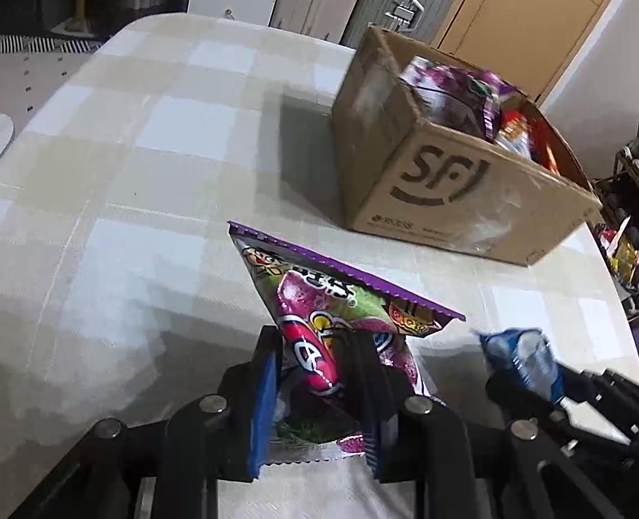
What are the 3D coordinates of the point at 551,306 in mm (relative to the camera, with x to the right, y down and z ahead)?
(247, 52, 311)

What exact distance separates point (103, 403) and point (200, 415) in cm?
12.8

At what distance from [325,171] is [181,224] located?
14.0 centimetres

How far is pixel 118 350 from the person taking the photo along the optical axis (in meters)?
0.171

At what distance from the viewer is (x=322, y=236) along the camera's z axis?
265 mm

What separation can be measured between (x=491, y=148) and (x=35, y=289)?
312 mm

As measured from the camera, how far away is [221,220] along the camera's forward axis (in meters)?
0.245

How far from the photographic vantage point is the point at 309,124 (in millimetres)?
348

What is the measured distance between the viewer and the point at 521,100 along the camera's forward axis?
0.337 meters

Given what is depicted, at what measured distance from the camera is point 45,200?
0.202m

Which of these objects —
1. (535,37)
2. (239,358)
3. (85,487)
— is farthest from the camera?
(535,37)

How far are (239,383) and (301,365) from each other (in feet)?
0.080

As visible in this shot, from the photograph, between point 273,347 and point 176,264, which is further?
point 176,264

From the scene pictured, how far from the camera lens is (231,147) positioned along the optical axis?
0.291 m

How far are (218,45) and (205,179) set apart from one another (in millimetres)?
280

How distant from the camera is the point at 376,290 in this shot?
0.425 feet

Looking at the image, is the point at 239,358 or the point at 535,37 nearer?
the point at 239,358

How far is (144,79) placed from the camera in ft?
1.036

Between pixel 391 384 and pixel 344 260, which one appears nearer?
pixel 391 384

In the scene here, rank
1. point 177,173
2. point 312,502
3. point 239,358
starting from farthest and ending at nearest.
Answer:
point 177,173, point 239,358, point 312,502

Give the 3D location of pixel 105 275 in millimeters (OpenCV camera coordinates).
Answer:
(-135, 11, 192)

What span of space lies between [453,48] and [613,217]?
4.571 ft

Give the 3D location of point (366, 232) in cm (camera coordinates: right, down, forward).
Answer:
(3.7, -2.2, 27.6)
